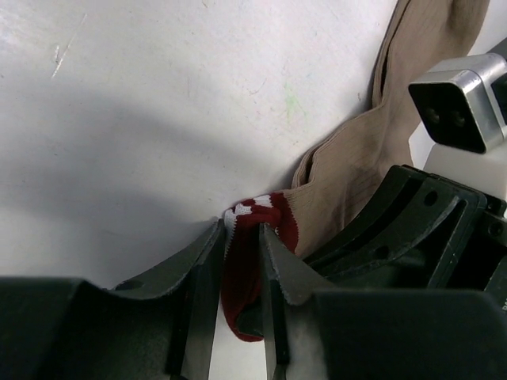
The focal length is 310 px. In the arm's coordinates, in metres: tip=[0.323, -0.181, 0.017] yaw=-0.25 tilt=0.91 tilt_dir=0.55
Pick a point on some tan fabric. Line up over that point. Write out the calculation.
Tan fabric: pixel (338, 174)
Spot straight below the gripper: (240, 228)
Gap right in the image ≈ 0.083 m
Gap up in the image ≈ 0.015 m
Image right, in the arm's axes = (cos(yaw), sin(yaw)) = (cos(-0.25), sin(-0.25)) = (0.969, -0.247)
Image up, in the arm's axes = (-sin(yaw), cos(yaw)) = (0.247, 0.969)
Move = gap right × image right + gap up × image up = 0.083 × (0.969, -0.247) + 0.015 × (0.247, 0.969) = (0.084, -0.006) m
New position = tip + move = (0.323, -0.181) + (0.084, -0.006) = (0.407, -0.187) m
Distance to move = √(0.084² + (-0.006)²) = 0.084 m
Lined up already (within 0.02 m)? 0.084 ≥ 0.02, so no
